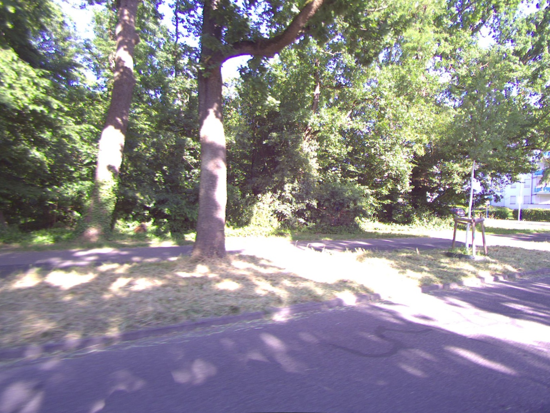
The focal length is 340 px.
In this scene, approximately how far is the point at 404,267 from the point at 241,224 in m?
8.32

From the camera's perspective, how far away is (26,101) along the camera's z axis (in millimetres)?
9374

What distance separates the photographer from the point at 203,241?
7444 mm

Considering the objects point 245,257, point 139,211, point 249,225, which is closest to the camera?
point 245,257

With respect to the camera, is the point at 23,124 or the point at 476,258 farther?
the point at 23,124

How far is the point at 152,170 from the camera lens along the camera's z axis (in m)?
17.7

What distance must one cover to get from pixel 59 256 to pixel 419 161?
922 inches

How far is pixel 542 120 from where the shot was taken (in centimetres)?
2023

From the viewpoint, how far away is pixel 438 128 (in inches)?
396

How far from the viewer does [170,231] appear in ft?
42.4

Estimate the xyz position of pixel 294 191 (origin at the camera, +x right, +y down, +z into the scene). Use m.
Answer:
(0.88, -0.67, 15.37)

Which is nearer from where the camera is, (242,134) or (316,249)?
(316,249)

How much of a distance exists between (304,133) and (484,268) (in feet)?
39.3

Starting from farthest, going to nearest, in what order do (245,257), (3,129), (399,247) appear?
(3,129) → (399,247) → (245,257)

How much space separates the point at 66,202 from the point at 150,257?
8626mm

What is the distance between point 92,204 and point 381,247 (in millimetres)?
9059

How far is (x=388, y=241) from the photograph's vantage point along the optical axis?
11825 millimetres

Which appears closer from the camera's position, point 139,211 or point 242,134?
point 139,211

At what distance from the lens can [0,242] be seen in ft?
28.7

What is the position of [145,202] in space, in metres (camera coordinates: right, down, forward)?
(-5.35, -0.16, 14.25)

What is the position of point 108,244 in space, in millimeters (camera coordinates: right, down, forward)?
(-4274, 943, 8909)

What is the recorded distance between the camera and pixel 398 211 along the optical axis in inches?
871

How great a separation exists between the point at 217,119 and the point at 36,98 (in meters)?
5.39
